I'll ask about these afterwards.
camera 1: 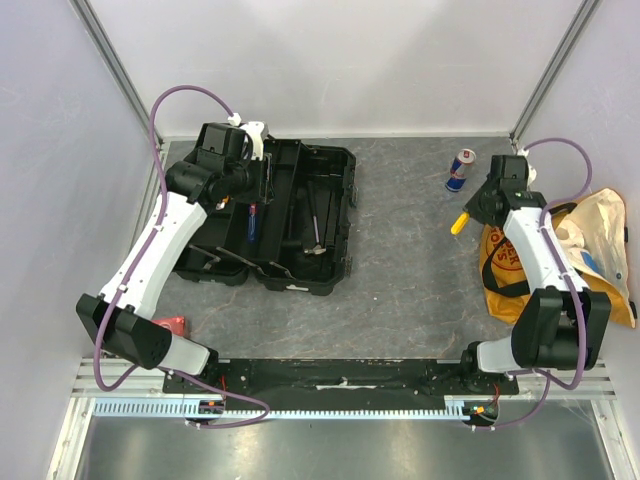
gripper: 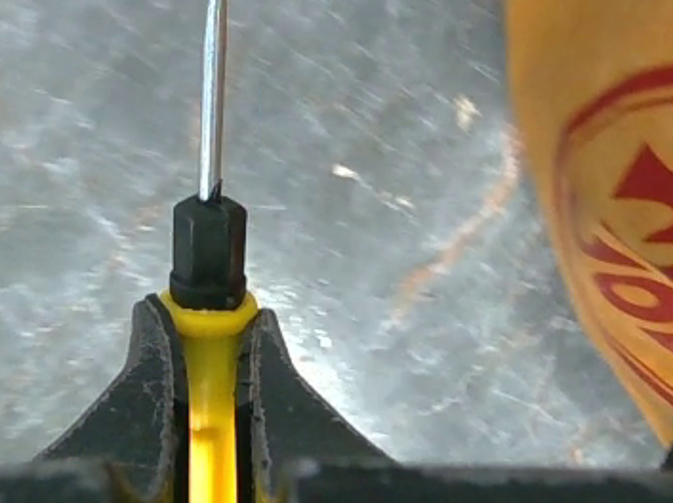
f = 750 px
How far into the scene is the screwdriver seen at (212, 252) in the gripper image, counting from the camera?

12.9 cm

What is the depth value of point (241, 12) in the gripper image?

27.3 cm

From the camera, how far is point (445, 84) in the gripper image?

26.9 cm

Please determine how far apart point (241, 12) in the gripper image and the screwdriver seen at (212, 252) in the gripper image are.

17.0 cm

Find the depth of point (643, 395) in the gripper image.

24.4 cm

